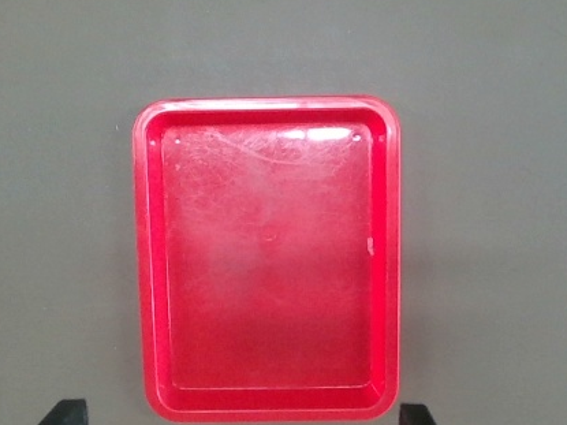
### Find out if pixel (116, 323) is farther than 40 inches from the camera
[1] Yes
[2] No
[2]

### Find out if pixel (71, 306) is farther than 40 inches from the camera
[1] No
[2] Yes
[1]

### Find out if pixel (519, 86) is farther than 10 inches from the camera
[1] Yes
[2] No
[1]

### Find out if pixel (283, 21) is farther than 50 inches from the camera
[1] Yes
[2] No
[2]

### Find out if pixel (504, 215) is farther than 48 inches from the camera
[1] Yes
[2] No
[2]

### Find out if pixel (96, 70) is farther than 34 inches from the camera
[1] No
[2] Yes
[1]

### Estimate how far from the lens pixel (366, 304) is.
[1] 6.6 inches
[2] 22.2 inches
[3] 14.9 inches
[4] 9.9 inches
[2]

